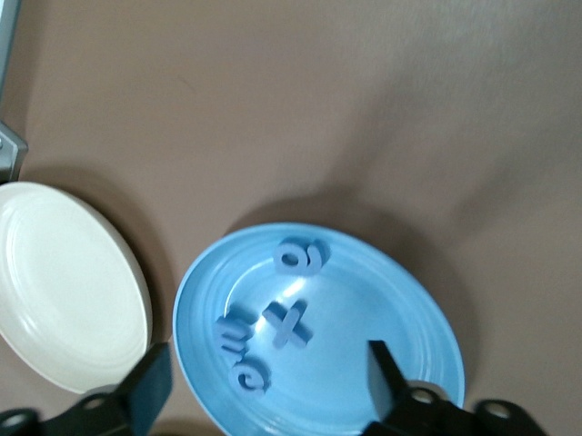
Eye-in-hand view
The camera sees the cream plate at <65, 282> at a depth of 315 mm.
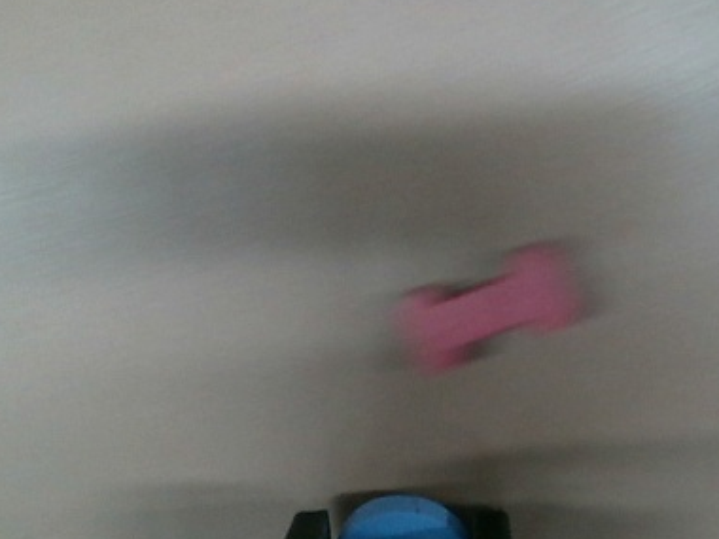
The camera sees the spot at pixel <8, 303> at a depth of 169 mm.
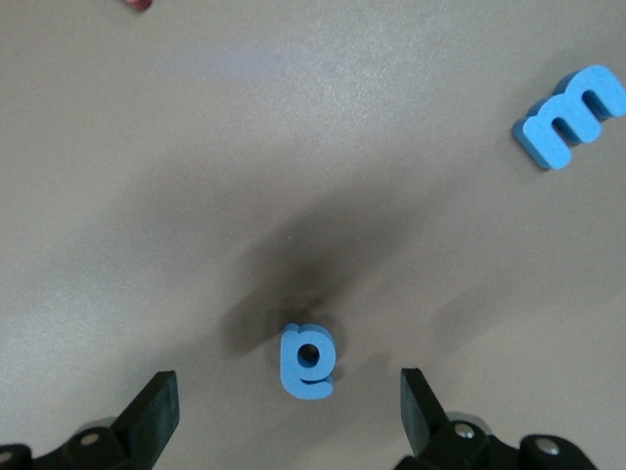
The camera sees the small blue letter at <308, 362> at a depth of 155 mm.
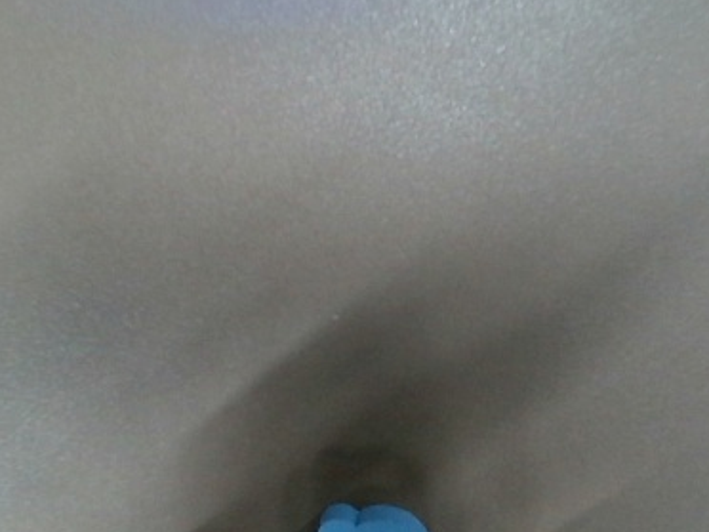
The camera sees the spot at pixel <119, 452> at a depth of 142 mm.
